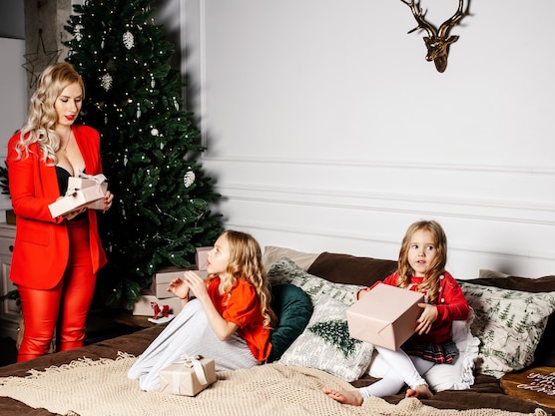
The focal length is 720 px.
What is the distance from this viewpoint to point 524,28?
136 inches

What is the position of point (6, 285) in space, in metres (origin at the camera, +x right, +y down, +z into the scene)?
(-1.92, 0.55, 5.12)

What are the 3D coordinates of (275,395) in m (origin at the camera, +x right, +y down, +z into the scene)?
(-0.01, 0.67, 2.60)

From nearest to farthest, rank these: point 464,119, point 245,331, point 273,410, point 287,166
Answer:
1. point 273,410
2. point 245,331
3. point 464,119
4. point 287,166

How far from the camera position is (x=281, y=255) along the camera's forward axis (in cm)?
414

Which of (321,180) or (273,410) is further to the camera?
(321,180)

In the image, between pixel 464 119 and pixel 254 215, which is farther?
pixel 254 215

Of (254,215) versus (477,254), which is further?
(254,215)

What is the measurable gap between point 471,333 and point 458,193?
35.3 inches

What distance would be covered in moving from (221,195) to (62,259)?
53.8 inches

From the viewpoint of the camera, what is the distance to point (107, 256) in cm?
426

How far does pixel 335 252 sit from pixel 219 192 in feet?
3.29

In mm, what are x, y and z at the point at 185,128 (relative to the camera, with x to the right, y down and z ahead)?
(-551, -477, 4325)

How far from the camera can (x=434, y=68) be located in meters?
3.73

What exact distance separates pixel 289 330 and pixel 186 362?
64 cm

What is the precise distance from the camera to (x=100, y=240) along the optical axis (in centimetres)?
385

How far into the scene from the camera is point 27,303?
144 inches

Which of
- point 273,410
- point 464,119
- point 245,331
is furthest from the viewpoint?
point 464,119

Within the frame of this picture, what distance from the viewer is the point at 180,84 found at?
443 cm

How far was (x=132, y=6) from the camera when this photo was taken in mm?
4208

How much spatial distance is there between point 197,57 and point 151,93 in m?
0.69

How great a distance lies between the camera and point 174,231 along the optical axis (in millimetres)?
4278

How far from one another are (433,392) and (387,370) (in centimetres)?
20
